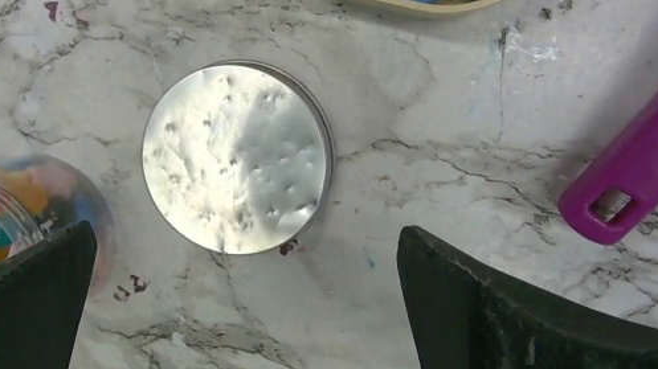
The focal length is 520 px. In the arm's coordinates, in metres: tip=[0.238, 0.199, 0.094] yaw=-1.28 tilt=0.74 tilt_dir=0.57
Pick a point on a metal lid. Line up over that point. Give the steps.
Metal lid: pixel (237, 148)
Going straight down, the gripper lands at: (291, 193)
Offset right in the image: about -0.023 m
Offset up in the image: about 0.018 m
Image right, in the arm's axes = (cos(yaw), sin(yaw)) = (cos(-1.28), sin(-1.28)) = (0.287, -0.958)
Image up, in the arm's axes = (-sin(yaw), cos(yaw)) = (0.958, 0.287)
Move = offset right * image right + offset up * image up = -0.023 * (0.287, -0.958) + 0.018 * (0.958, 0.287) = (0.011, 0.027) m
Goal = tip + move = (0.238, 0.199) + (0.011, 0.027) = (0.249, 0.226) m
Distance to move = sqrt(0.011^2 + 0.027^2) = 0.029 m
Already lined up (within 0.02 m)? 0.029 >= 0.02, so no
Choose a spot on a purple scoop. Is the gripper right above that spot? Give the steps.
Purple scoop: pixel (637, 169)
Going straight down, the gripper lands at: (291, 193)
Offset right in the image: about 0.119 m
Offset up in the image: about 0.015 m
Image right, in the arm's axes = (cos(yaw), sin(yaw)) = (cos(-1.28), sin(-1.28)) = (0.287, -0.958)
Image up, in the arm's axes = (-sin(yaw), cos(yaw)) = (0.958, 0.287)
Move = offset right * image right + offset up * image up = 0.119 * (0.287, -0.958) + 0.015 * (0.958, 0.287) = (0.049, -0.110) m
Goal = tip + move = (0.238, 0.199) + (0.049, -0.110) = (0.287, 0.089) m
Distance to move = sqrt(0.049^2 + (-0.110)^2) = 0.120 m
Lined up (within 0.02 m)? 0.120 >= 0.02, so no
